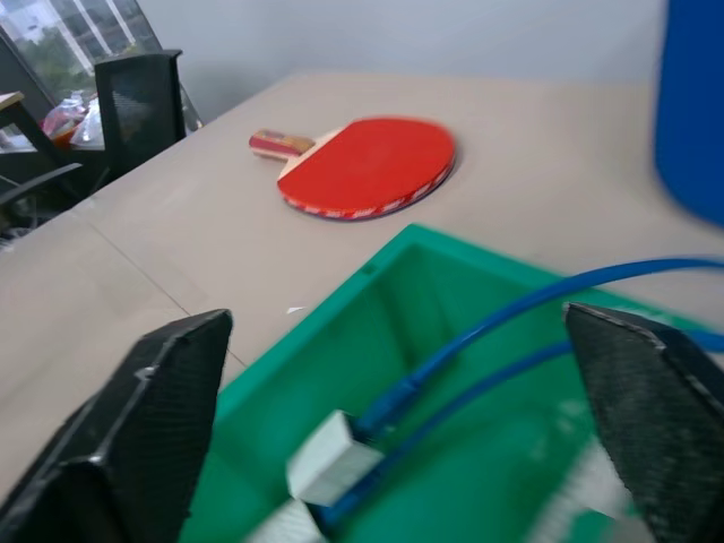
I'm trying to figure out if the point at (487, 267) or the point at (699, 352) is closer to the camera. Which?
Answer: The point at (699, 352).
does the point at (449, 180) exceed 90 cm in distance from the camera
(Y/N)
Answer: N.
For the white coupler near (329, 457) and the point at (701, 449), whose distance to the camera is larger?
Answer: The white coupler near (329, 457).
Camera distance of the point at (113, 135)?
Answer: 108 cm.
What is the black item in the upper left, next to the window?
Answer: A black office chair
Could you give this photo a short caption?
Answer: Gripper reaching over blue cables in a green bin
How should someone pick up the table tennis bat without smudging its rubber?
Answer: Hold it by the handle and keep your fingers off the red rubber face.
